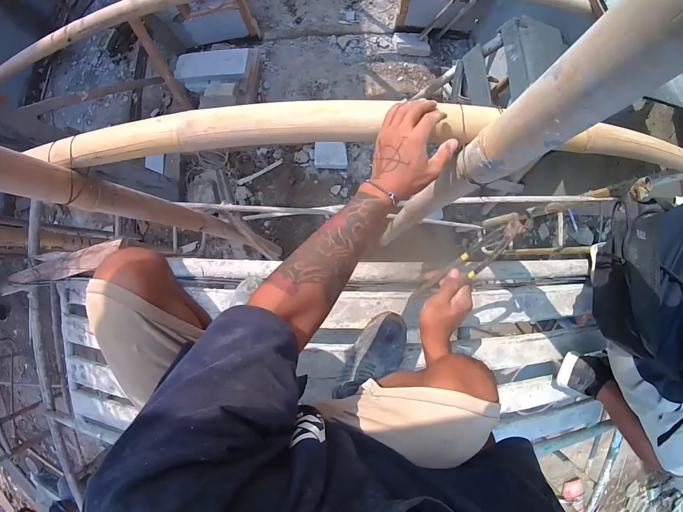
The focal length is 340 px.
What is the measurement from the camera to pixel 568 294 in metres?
0.683

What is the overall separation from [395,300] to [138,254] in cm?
51.1

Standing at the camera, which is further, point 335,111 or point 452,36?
point 452,36

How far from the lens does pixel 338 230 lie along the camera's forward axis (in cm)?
37.9

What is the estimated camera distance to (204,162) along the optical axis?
262.8cm

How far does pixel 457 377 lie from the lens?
0.894ft

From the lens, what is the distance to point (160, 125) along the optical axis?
431 mm

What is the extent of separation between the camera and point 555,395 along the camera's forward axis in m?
0.668

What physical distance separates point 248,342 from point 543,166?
6.530 feet

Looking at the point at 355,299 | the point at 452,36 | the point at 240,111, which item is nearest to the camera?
the point at 240,111

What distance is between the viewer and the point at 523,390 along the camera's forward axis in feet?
2.202

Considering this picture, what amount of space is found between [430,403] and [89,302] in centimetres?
33.2

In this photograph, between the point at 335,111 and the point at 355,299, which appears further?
the point at 355,299

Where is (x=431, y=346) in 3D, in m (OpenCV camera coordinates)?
(0.133, 0.135, 0.476)

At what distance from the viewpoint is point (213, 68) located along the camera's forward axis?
6.670 ft

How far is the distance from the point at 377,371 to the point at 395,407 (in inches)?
13.19

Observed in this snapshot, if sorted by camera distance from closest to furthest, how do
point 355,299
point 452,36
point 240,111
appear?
point 240,111
point 355,299
point 452,36

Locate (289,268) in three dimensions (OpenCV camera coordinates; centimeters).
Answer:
(-5.3, 1.3, 34.3)

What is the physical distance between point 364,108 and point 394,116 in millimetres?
54

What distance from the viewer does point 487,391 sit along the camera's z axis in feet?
0.875

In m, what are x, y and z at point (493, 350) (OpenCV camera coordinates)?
(0.333, 0.213, 0.672)

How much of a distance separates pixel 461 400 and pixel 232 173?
2700 mm

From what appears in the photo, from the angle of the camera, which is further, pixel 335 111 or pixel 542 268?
pixel 542 268
